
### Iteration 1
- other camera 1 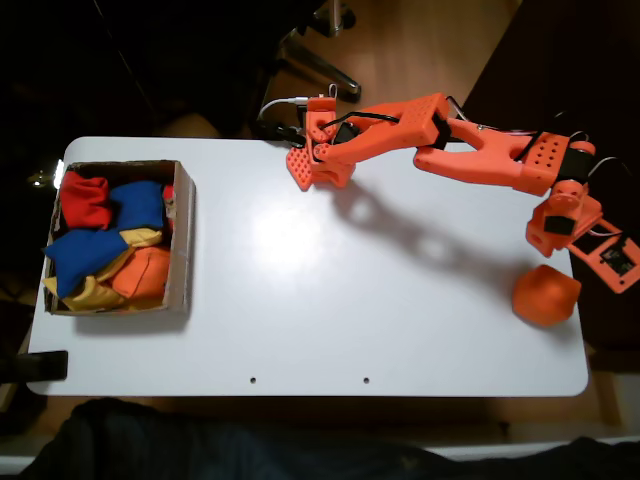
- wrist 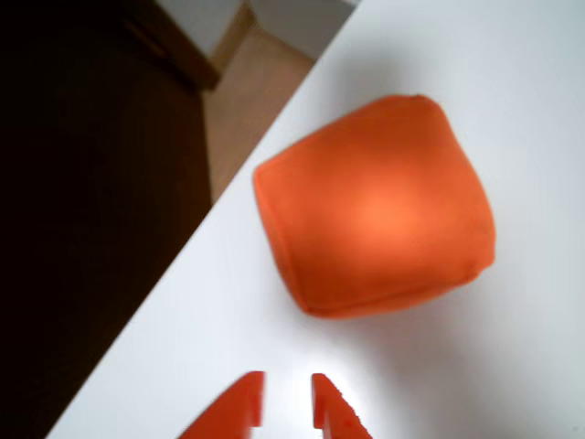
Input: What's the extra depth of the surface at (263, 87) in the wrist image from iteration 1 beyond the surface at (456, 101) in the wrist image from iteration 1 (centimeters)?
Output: 75.9 centimeters

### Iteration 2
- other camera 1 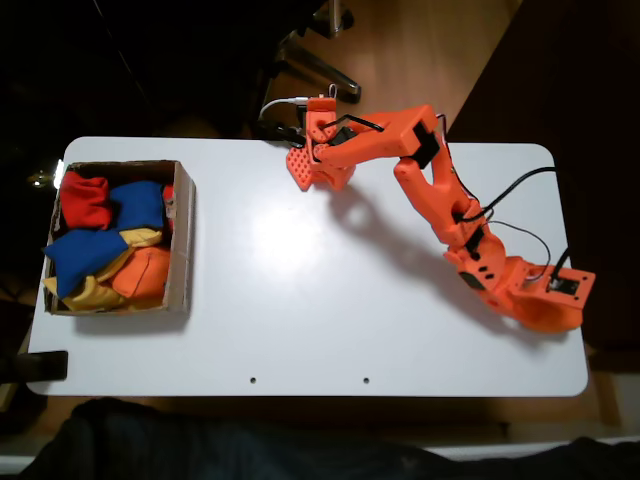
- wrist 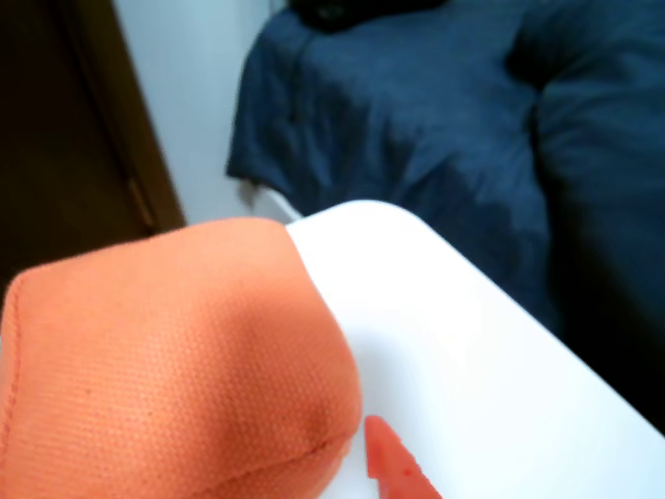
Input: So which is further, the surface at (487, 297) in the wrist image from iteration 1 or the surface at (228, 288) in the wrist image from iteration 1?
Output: the surface at (228, 288) in the wrist image from iteration 1
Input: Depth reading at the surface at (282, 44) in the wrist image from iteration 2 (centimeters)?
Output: 50.2 centimeters
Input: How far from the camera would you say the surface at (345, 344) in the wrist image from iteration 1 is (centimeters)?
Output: 16.6 centimeters
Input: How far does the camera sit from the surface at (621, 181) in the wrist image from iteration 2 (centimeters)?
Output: 24.7 centimeters
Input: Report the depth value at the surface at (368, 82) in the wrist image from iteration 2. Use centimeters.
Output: 42.4 centimeters
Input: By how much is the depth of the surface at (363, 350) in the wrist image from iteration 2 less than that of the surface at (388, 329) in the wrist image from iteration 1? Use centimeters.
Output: 2.4 centimeters
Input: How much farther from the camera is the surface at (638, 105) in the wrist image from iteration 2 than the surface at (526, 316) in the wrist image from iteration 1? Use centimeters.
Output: 11.4 centimeters
